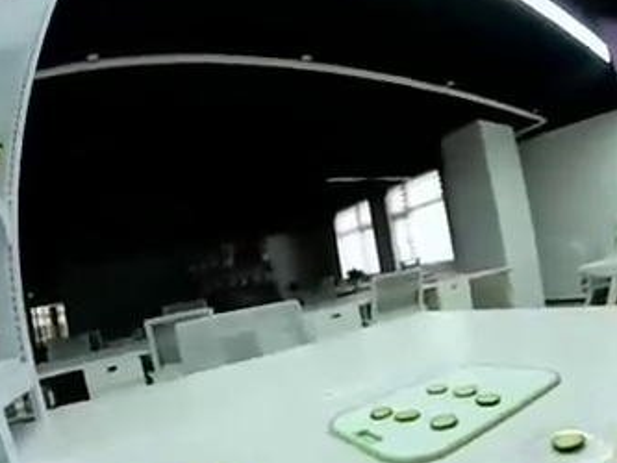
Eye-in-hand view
Can you tell how far the point at (545, 219) is from the camera (m)? Return JSON. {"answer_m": 4.70}
Tell me how far it is between the point at (506, 234) and the point at (225, 293). Measure in m. Return JSON. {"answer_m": 3.27}
Camera-to-point at (225, 293) range (m)? Return JSON. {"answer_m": 4.08}
What's the camera depth reading for the point at (343, 202) (m)? Return JSON. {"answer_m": 5.05}
